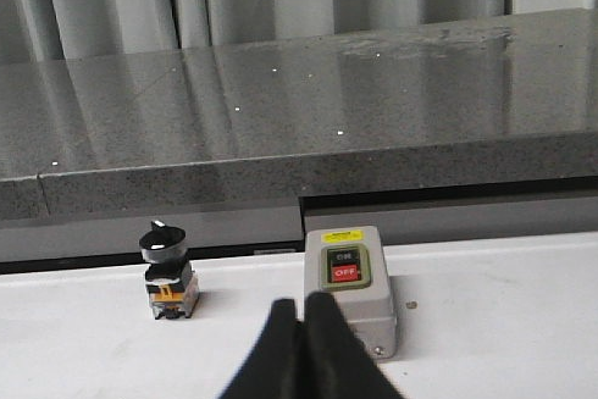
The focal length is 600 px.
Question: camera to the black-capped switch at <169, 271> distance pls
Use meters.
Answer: It's 0.45 meters away.

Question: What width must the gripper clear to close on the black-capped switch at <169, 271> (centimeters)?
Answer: The black-capped switch at <169, 271>: about 3 centimeters.

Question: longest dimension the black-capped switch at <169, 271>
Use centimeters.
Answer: Best guess, 7 centimeters.

